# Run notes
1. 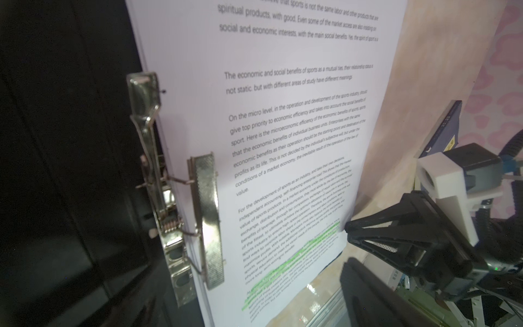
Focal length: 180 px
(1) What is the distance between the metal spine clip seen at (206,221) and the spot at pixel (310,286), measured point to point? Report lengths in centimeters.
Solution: I'd say 23.8 centimeters.
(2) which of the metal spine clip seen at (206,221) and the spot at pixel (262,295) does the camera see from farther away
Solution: Looks like the spot at pixel (262,295).
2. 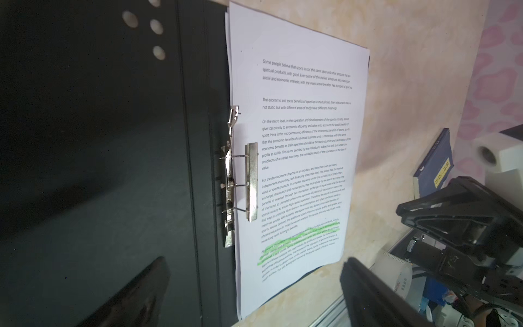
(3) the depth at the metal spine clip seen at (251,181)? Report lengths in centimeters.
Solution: The metal spine clip seen at (251,181) sits about 16.6 centimeters away.
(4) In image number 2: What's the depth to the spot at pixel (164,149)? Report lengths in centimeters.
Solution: Looks like 14.4 centimeters.
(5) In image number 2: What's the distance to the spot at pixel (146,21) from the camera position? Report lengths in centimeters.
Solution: It's about 12.2 centimeters away.
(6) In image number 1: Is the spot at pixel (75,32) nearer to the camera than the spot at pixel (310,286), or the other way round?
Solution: Should be the spot at pixel (75,32).
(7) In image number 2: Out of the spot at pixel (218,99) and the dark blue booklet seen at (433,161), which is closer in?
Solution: The spot at pixel (218,99) is closer to the camera.
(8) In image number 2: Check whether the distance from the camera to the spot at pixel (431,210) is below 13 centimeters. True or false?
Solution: false
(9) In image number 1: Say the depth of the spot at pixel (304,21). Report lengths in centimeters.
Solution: Maybe 10.8 centimeters.
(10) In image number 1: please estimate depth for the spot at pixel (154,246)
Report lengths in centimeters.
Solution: About 10.1 centimeters.
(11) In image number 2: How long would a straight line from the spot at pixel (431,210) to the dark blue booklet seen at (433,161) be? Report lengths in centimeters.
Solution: Around 35.2 centimeters.
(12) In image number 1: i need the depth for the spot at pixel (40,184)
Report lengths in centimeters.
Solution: Approximately 6.7 centimeters.
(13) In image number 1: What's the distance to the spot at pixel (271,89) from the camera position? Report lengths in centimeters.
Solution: 10.9 centimeters.
